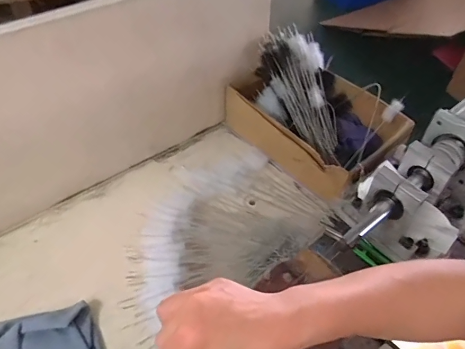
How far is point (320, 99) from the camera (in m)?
0.610
